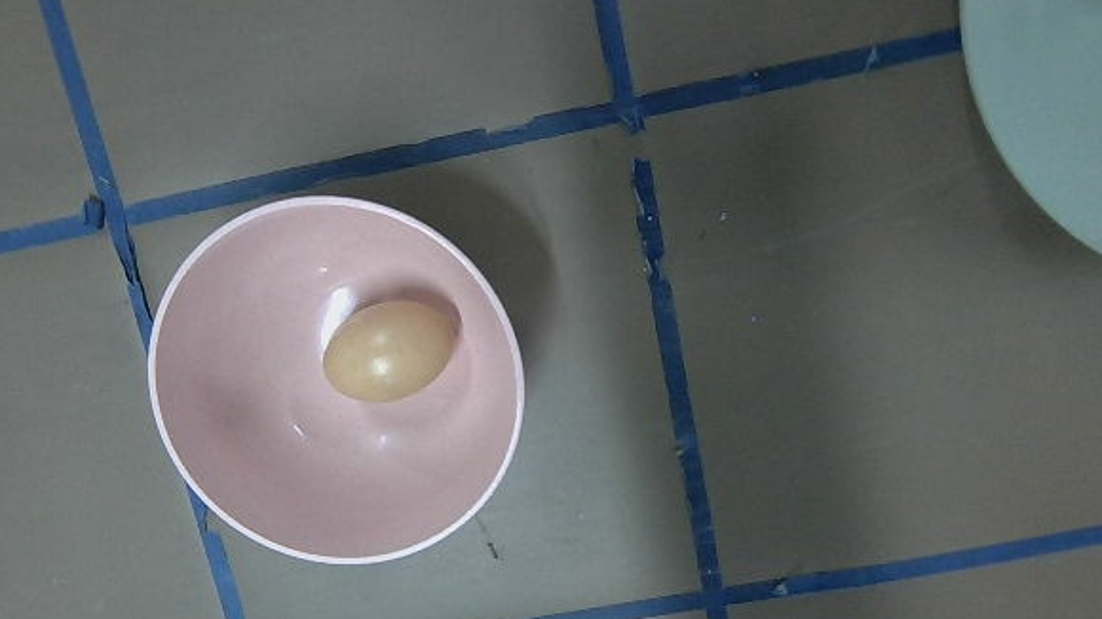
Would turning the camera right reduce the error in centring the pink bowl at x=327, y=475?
no
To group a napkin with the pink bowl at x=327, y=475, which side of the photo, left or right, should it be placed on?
left
